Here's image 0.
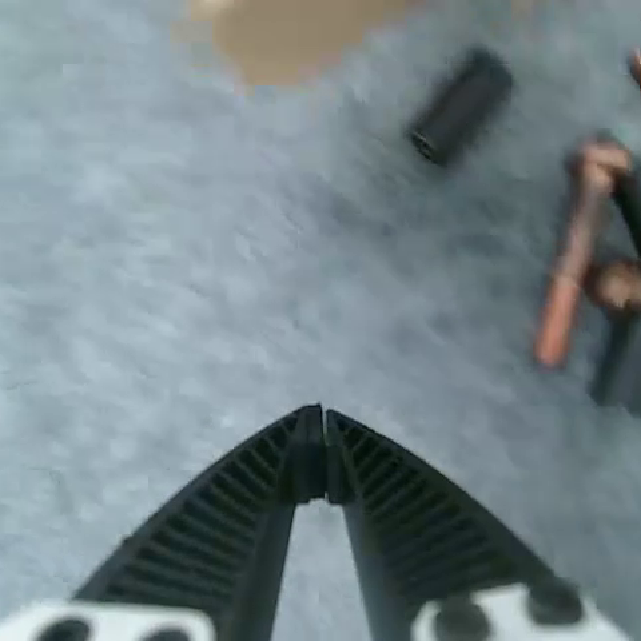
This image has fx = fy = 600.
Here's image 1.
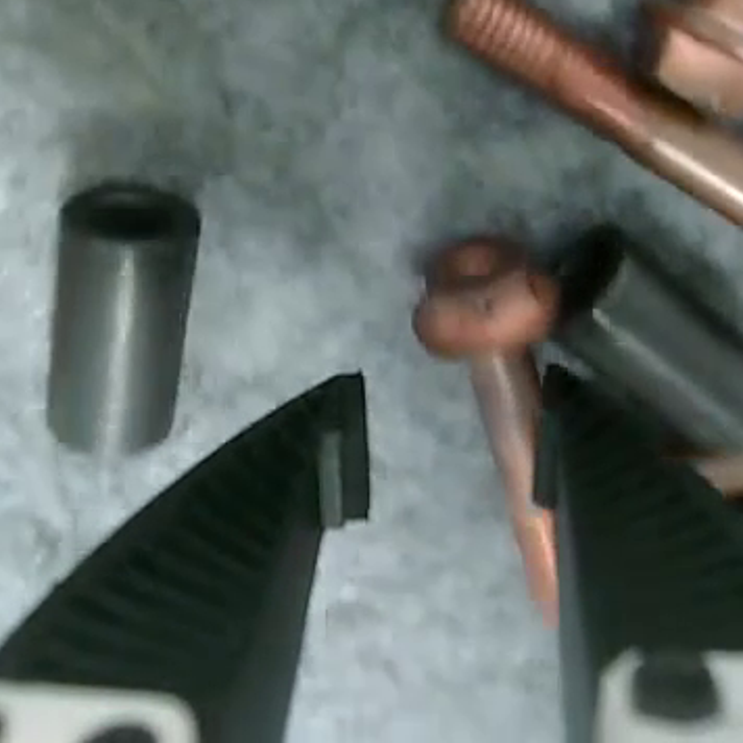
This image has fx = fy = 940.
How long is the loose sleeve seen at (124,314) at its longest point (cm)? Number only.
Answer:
3.7
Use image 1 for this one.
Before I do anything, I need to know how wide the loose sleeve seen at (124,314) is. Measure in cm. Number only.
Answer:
1.7
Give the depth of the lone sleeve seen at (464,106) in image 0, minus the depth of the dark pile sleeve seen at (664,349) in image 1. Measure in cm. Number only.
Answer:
6.5
